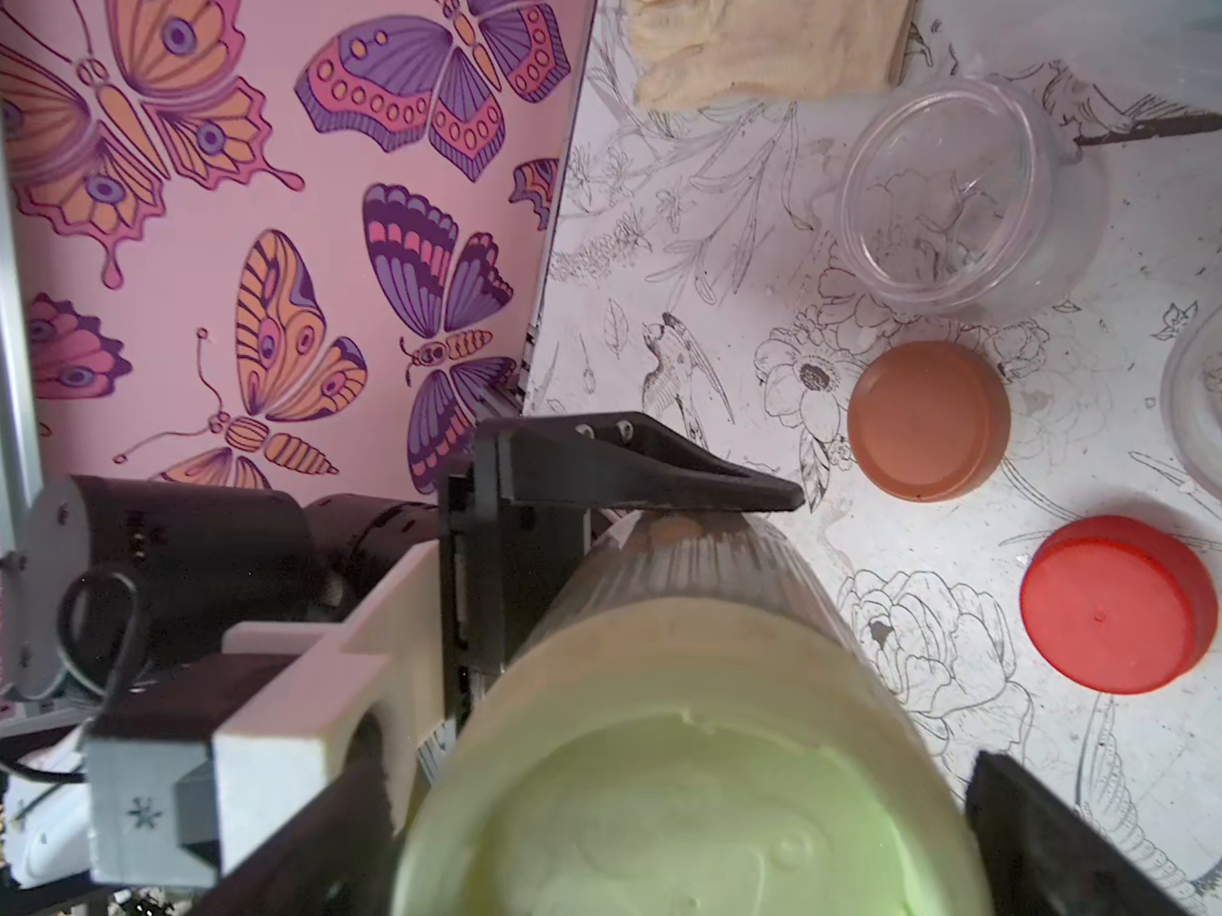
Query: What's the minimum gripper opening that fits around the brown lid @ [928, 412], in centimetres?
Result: Approximately 8.2 cm.
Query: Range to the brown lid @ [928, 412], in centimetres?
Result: Roughly 32.3 cm from the viewpoint.
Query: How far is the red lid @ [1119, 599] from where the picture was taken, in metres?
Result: I'd estimate 0.259 m.
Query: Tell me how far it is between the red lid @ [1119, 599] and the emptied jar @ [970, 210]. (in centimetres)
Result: Looks like 16.7 cm.
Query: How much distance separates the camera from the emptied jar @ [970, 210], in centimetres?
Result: Somewhere near 22.6 cm.
